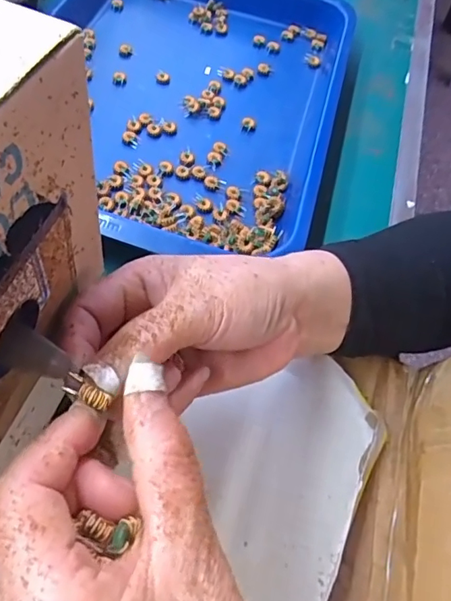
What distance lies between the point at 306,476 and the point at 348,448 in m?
0.032

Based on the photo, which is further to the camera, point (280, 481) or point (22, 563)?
point (280, 481)

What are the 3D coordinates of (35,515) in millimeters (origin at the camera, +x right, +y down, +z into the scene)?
(-55, 61, 149)

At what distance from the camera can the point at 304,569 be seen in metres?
0.296

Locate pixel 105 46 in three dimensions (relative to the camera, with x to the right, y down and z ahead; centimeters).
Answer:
(-12.4, -26.4, 47.8)

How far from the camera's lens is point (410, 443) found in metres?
0.325

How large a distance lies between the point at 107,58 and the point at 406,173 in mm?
311

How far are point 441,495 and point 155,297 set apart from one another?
17.9cm

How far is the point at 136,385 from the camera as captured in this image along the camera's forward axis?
0.176 m

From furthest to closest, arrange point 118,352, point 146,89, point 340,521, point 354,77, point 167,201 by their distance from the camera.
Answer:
point 354,77, point 146,89, point 167,201, point 340,521, point 118,352

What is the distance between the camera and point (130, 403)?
0.174 metres

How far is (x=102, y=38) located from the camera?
48.3 cm

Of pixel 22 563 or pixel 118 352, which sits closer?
pixel 22 563

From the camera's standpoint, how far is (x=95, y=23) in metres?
0.491

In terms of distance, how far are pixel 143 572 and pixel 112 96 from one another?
1.329 ft

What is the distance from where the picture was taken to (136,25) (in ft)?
1.681

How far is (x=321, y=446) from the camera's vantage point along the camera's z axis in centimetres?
32.4

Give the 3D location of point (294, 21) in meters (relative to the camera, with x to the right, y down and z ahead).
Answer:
(0.078, -0.315, 0.535)

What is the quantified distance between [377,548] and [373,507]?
0.020 m

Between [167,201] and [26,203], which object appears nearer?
[26,203]

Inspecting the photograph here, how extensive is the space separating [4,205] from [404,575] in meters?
0.268

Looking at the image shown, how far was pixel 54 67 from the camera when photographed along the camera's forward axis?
145 mm

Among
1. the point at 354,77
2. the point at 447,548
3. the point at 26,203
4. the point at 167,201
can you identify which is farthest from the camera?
the point at 354,77
